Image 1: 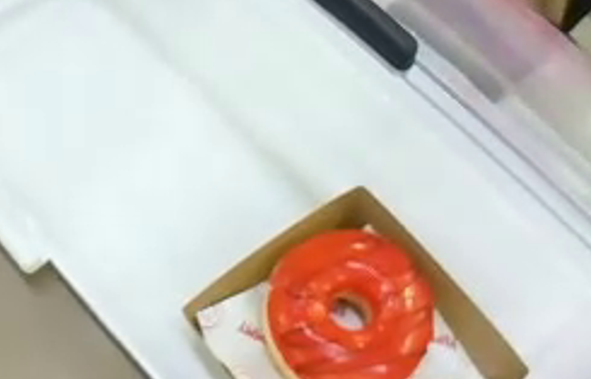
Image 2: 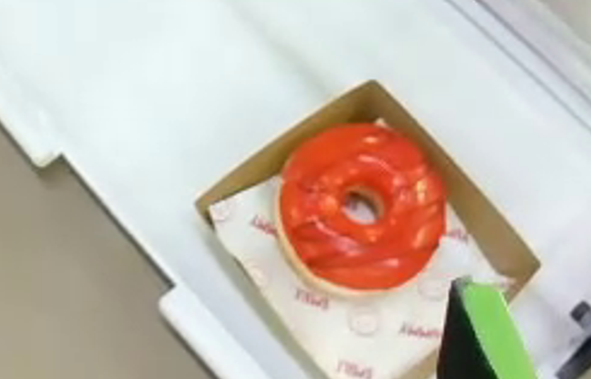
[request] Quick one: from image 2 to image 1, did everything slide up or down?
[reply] down
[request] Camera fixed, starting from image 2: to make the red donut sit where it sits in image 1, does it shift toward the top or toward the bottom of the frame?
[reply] toward the bottom
